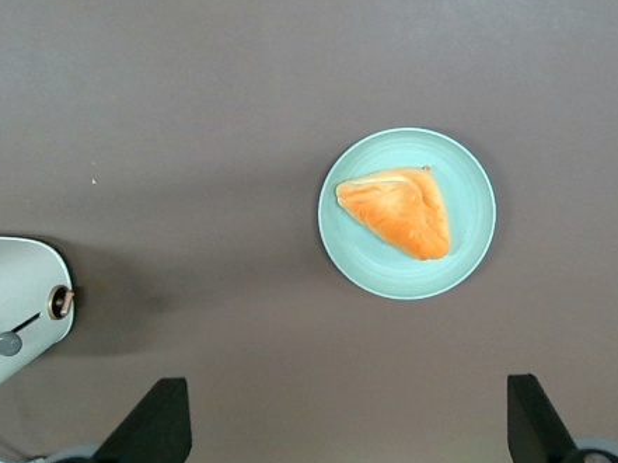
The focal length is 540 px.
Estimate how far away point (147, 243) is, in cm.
64.1
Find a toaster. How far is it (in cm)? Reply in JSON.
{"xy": [3, 289], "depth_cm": 54.1}
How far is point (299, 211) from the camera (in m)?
0.63
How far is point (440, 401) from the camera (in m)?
0.68
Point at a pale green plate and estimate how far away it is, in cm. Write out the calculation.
Position in the image: (383, 270)
Edges: (318, 213), (495, 213)
Size in the image = 495 - 318 = 177 px
Real size ≈ 20.0 cm
Distance = focal length × real size / size in the image = 540 × 20.0 / 177 = 61.0 cm
